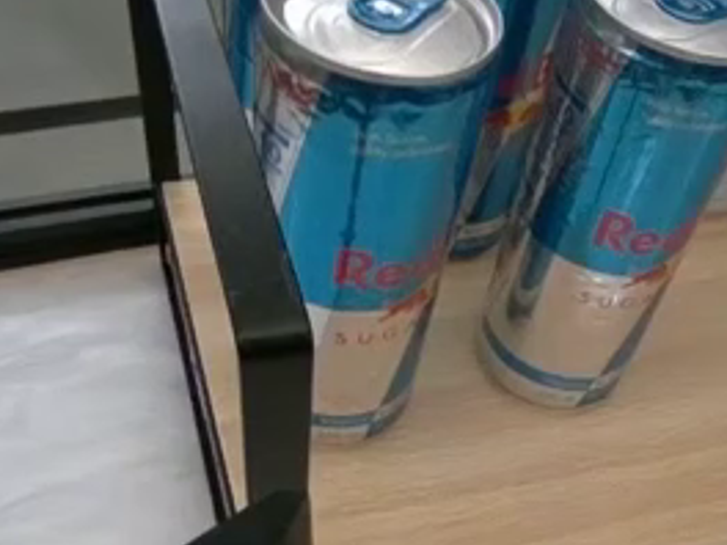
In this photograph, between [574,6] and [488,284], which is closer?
[574,6]

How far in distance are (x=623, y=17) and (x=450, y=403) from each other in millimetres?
132

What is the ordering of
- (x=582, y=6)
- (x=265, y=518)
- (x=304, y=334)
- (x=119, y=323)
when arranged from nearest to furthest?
(x=265, y=518) < (x=304, y=334) < (x=582, y=6) < (x=119, y=323)

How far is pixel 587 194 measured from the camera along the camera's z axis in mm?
228

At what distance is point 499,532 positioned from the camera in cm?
25.4

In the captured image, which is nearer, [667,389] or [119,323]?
[667,389]

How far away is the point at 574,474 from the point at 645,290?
0.209 feet

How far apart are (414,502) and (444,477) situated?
1.3 centimetres

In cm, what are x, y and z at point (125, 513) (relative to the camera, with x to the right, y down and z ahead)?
(-7.9, 8.1, 29.9)

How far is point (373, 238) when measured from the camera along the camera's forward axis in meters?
0.203

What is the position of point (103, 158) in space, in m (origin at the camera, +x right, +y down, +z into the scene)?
(-0.460, -0.200, 1.671)

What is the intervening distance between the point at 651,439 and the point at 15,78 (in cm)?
174.2

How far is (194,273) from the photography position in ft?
1.046

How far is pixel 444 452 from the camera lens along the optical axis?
27.2 centimetres

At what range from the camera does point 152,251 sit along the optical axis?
1.261 feet

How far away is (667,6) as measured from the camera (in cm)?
20.8

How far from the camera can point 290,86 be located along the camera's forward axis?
185 millimetres

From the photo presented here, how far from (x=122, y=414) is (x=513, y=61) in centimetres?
18.3

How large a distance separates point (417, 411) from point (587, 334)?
0.197 ft

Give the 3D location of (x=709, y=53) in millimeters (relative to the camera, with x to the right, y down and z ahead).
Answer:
(77, -48, 197)

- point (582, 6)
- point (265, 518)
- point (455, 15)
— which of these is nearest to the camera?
point (265, 518)

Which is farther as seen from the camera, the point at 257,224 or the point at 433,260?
the point at 433,260

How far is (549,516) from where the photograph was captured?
0.259 m
